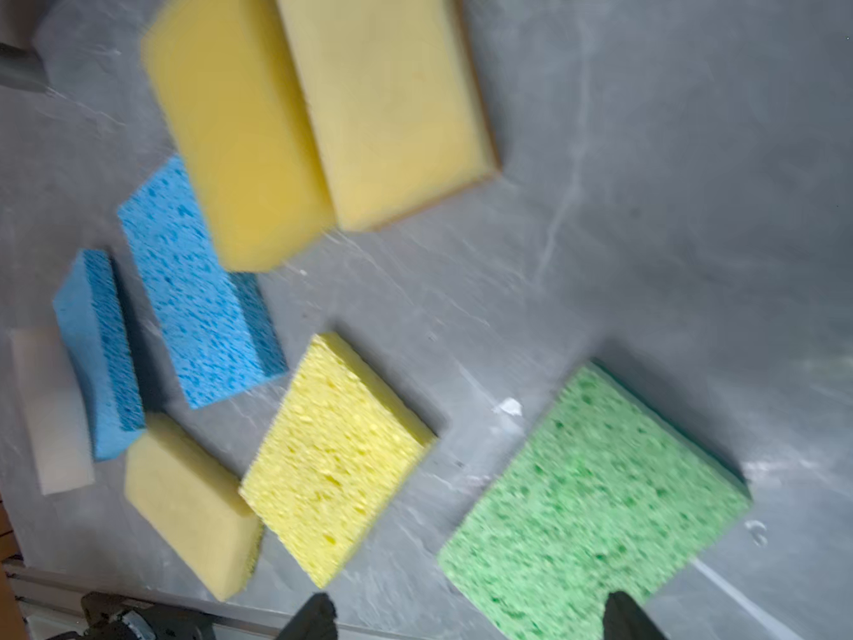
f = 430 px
Question: Suppose this picture is shown in an ordinary, unmirrored preview. Does the green sponge located at <612, 500> appear on the left or right side of the yellow sponge located at <345, 444>?
Answer: right

Question: Pushing the green sponge located at <612, 500> away from the pale tan sponge located at <383, 56>: right or left, camera view?
Answer: right

Question: If the yellow sponge located at <345, 444> were moved farther out on its current side of the gripper, which way would it go in the image, right or left?
Answer: left

Question: Which side of the photo, bottom or top, should a crop start from so that the pale tan sponge located at <383, 56> disappears before the yellow sponge located at <345, 444>?
Answer: top

